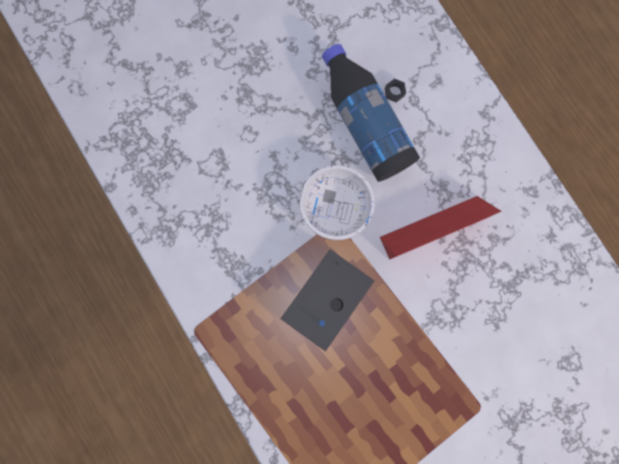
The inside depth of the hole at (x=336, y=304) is 31 mm.
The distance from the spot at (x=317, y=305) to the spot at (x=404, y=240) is 138 mm.
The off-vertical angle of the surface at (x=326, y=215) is 90 degrees.
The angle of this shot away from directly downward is 8 degrees.
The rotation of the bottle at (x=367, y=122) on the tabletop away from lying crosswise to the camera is 62 degrees.
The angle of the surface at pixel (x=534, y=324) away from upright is 90 degrees.
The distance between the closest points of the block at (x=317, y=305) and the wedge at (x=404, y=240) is 39 mm.
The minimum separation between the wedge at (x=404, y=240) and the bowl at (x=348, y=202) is 32 mm.
